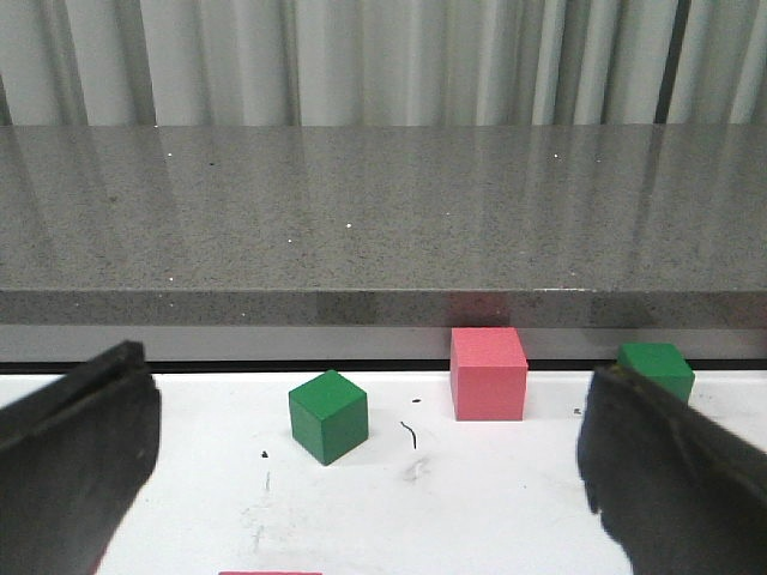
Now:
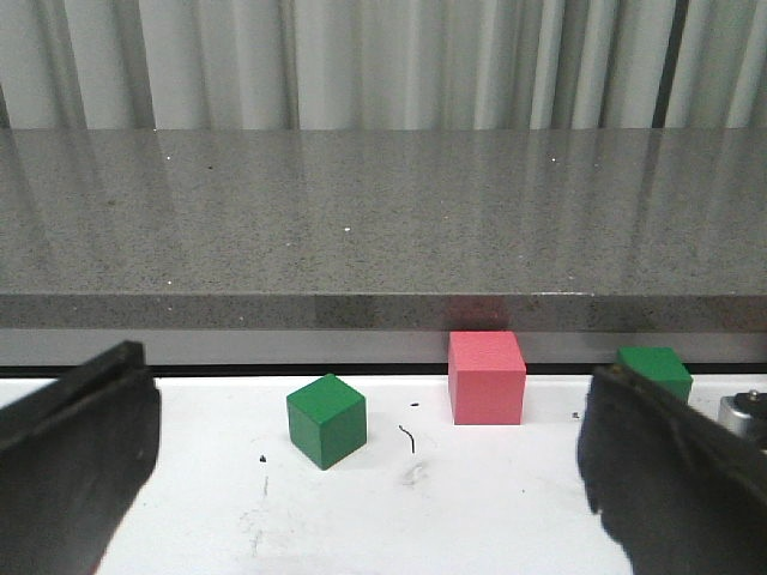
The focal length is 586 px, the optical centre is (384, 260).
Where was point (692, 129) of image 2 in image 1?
[694, 126]
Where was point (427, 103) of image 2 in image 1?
[428, 100]
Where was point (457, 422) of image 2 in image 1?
[458, 418]
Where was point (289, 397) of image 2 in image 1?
[291, 393]
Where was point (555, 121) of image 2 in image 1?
[557, 117]
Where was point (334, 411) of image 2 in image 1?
[336, 407]
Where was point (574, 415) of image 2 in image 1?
[576, 411]
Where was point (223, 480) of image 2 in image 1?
[225, 476]
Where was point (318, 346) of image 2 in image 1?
[319, 343]
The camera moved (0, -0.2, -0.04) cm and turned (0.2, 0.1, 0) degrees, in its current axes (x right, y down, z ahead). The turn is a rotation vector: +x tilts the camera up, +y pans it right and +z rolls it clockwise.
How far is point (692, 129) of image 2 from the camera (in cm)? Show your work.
Same point in image 1: (694, 126)
Lens distortion: small
Corrected for the turn = (694, 126) rotated by (-0.2, -0.1, 0) degrees = (692, 128)
Parallax in y = 128 - 129 = -1 px, too small to triangulate
Estimated depth ≈ 107.0 cm
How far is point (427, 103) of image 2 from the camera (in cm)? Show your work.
Same point in image 1: (428, 100)
Lens distortion: small
Corrected for the turn = (428, 100) rotated by (-0.2, -0.1, 0) degrees = (427, 102)
Parallax in y = 102 - 103 = -1 px, too small to triangulate
Estimated depth ≈ 108.3 cm
